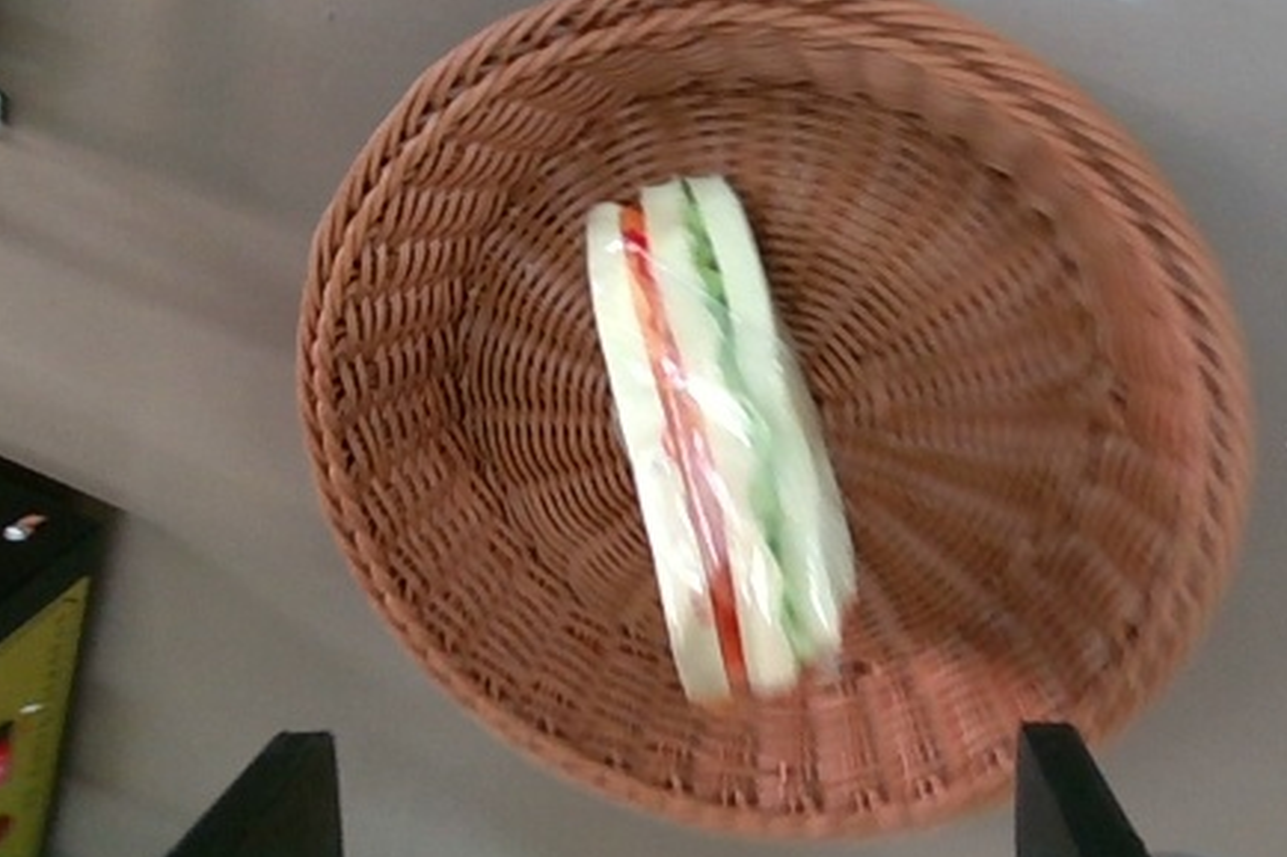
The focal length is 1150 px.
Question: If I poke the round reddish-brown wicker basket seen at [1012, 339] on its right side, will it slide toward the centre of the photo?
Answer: yes

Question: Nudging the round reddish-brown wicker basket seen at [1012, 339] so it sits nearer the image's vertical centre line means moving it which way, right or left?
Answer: left

